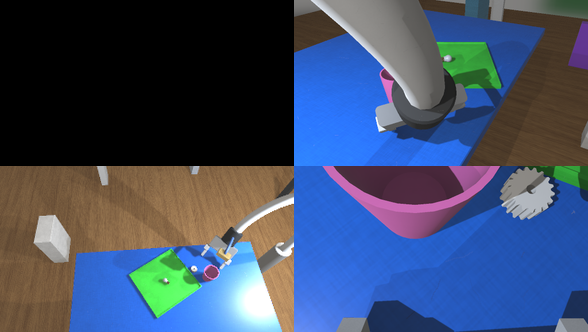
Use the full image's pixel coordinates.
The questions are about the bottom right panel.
(1) Estimate how far from the lens the cup seen at <412, 192> is. (Unit: inches)
Solution: Approx. 6.3 in
(2) Find the distance between the gear seen at <520, 196> and the camera. (Unit: inches)
Solution: Approx. 6.2 in
(3) Distance between the spot at pixel <334, 250> and the gear seen at <520, 196> please
(Unit: inches)
Solution: Approx. 5.3 in
(4) Could you estimate how far the spot at pixel <386, 237> is from the camera? (Unit: inches)
Solution: Approx. 6.2 in
(5) How far does the spot at pixel <498, 249> lie from the point of view of this shot? (Unit: inches)
Solution: Approx. 6.4 in
(6) For this image, determine the depth of the spot at pixel <354, 292>. (Unit: inches)
Solution: Approx. 5.8 in
(7) Find the depth of the spot at pixel <304, 273>. (Unit: inches)
Solution: Approx. 5.8 in
